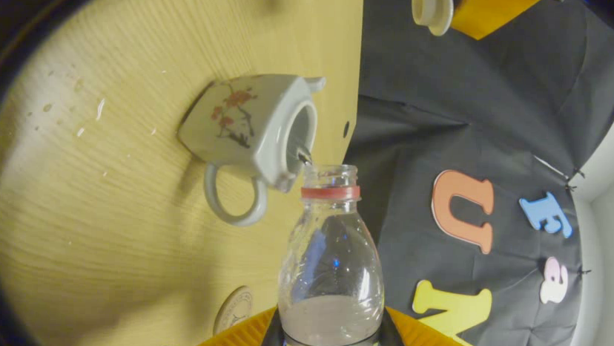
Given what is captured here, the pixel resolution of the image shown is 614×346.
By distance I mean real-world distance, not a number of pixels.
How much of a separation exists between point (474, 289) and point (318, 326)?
2.680 ft

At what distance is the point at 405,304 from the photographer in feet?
1.832

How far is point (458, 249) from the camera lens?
0.659m

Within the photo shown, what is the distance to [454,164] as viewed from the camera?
87.6 centimetres

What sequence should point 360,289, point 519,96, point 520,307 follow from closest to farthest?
1. point 360,289
2. point 520,307
3. point 519,96

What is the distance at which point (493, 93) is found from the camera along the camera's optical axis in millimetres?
686

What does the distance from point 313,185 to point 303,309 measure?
0.223 feet

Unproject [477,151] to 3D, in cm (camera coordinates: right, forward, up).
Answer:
(80.4, 92.5, 14.9)

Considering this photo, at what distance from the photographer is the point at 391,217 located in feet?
2.430

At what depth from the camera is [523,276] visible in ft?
1.849

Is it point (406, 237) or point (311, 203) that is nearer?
point (311, 203)

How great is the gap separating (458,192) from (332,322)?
0.916 m

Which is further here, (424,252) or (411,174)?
(411,174)

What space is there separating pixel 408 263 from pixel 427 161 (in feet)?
1.586

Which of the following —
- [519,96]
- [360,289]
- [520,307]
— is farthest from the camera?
[519,96]

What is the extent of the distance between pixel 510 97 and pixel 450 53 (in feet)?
1.055

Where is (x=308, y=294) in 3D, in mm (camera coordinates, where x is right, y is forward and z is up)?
(-1, 97, -63)

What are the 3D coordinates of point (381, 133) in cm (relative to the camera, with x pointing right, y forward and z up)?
(31.3, 97.3, 20.1)

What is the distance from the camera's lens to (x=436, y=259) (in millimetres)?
642

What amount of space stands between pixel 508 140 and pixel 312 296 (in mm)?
1393

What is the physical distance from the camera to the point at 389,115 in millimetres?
1038

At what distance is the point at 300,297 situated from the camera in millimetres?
97
